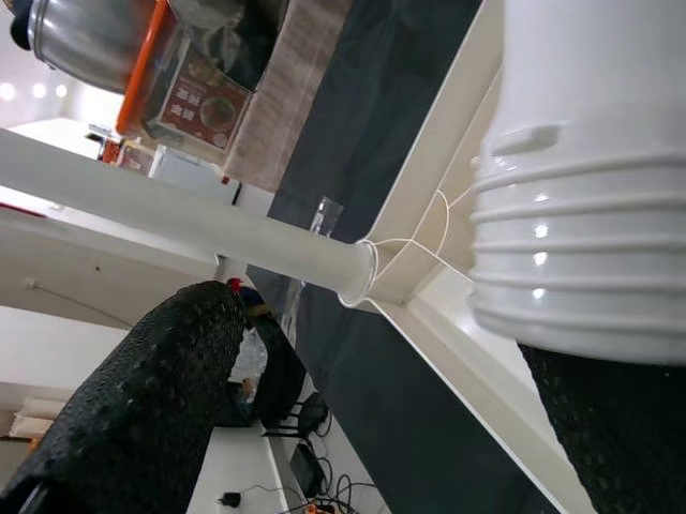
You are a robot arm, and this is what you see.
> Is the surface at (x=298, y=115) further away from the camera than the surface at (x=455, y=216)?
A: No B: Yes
B
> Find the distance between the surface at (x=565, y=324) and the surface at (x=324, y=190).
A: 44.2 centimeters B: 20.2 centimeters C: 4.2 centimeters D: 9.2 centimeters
A
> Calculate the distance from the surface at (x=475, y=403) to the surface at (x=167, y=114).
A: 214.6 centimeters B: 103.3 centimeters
B
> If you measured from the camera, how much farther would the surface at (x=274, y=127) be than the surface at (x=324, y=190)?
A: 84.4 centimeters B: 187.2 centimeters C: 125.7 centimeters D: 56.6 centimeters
D
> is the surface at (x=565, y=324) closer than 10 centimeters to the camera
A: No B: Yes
B
